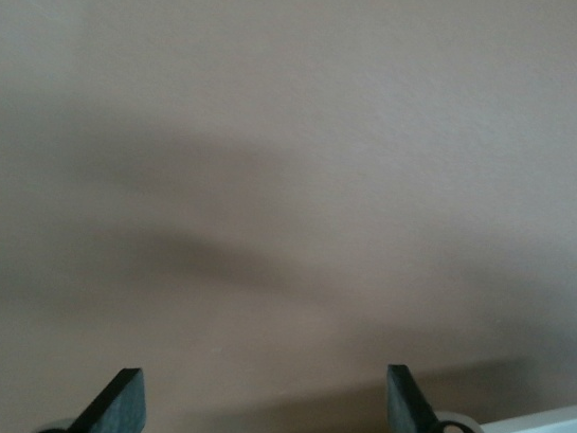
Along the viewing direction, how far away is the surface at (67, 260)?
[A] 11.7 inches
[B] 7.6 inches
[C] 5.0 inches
A
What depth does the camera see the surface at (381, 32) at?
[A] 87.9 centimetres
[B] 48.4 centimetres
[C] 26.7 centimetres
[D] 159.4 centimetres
C
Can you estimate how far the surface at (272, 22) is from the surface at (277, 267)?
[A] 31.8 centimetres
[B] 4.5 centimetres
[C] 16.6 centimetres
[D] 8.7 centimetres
C
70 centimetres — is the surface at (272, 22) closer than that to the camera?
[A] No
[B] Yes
B
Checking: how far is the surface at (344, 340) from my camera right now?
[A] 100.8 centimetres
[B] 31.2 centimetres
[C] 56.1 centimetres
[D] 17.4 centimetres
B
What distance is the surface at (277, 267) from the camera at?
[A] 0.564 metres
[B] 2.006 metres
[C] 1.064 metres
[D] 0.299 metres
D
